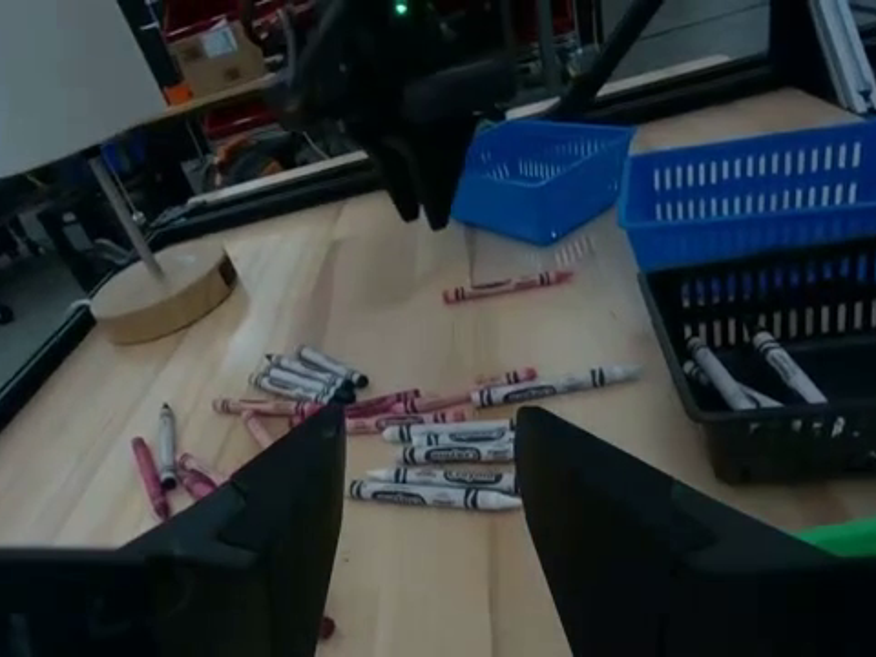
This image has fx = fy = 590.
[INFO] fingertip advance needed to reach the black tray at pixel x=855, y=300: 177 millimeters.
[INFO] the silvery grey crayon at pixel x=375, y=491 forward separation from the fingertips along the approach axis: 156 millimeters.
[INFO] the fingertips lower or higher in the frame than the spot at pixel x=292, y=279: Lower.
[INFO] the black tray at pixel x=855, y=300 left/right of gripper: Right.
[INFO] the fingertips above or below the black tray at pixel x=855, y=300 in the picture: Below.
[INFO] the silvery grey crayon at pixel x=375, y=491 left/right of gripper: Left.
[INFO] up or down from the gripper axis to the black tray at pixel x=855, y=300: Down.
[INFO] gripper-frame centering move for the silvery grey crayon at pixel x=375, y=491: Left by 14 millimeters, then down by 121 millimeters.
